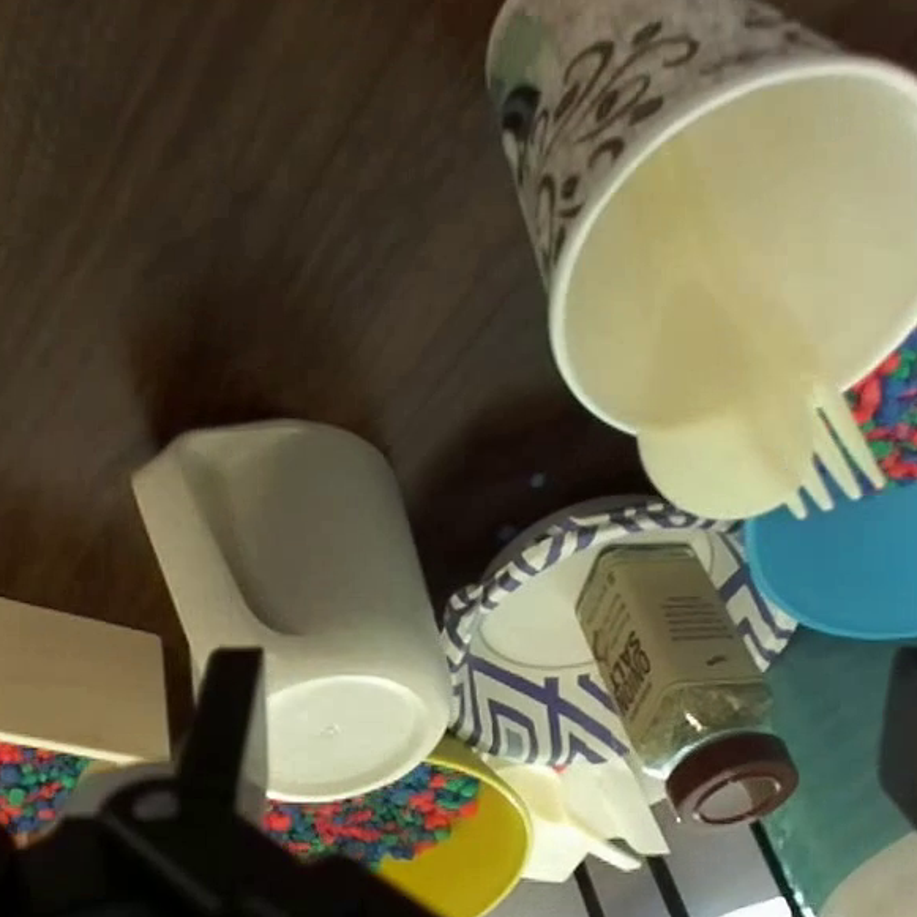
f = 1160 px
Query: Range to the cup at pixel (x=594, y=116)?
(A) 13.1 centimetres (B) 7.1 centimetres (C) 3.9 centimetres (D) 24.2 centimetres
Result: (D)
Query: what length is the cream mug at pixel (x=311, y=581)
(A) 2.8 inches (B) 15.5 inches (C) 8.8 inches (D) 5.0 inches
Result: (D)
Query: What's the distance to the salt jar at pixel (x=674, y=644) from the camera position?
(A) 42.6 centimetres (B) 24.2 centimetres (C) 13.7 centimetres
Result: (A)
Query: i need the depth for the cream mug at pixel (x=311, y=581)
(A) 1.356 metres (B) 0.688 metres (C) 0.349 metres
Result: (C)
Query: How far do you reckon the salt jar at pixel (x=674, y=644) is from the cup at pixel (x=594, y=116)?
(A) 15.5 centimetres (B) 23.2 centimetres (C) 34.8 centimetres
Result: (B)
